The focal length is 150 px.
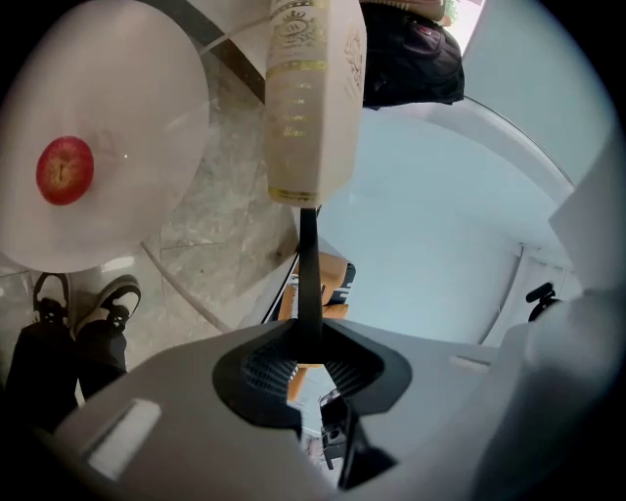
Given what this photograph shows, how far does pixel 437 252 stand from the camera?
1.22m

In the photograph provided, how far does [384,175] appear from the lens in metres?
1.04

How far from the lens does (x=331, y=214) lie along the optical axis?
5.008 ft

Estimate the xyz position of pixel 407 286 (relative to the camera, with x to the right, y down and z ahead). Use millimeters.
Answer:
(985, 397, 1350)

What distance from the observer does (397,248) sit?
4.422 ft

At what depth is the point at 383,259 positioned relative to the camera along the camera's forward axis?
140.4cm

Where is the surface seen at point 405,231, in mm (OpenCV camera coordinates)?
(913, -162, 1303)

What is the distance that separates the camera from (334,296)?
4.881ft

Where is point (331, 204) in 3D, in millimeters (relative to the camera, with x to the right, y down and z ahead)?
(200, -461, 1505)

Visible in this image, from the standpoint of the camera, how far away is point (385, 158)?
0.80 m

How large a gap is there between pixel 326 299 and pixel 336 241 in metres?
0.61

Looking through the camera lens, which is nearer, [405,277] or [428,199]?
[428,199]

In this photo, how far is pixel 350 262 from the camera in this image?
151.5 centimetres

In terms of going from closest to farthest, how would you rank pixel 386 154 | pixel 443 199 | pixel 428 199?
pixel 386 154 < pixel 443 199 < pixel 428 199

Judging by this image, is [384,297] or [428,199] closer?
[428,199]

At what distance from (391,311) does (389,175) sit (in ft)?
4.43

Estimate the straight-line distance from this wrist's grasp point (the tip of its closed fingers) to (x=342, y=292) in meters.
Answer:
1.49

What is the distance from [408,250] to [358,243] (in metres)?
0.51

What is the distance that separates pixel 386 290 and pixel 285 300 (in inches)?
41.60

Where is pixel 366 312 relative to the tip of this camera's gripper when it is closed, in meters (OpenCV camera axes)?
(0.596, 0.668, 1.405)

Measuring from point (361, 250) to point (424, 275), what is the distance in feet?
2.33

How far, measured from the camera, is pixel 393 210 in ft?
4.31

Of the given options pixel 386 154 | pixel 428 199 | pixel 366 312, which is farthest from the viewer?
pixel 366 312

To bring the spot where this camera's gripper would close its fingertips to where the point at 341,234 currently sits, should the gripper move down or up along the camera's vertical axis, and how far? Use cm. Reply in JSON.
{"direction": "up", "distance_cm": 19.5}

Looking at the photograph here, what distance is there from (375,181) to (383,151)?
18.82 inches

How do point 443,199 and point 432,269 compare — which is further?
point 432,269
